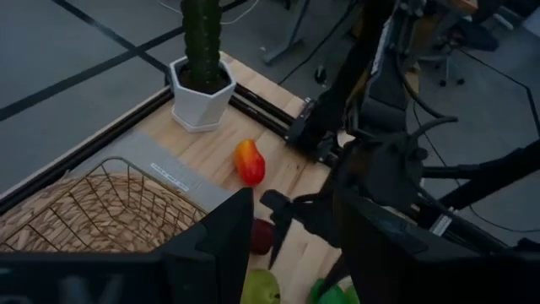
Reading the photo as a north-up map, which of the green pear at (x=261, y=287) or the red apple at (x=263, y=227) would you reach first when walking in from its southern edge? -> the green pear
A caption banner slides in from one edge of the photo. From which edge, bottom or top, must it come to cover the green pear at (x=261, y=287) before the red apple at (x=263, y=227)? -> bottom
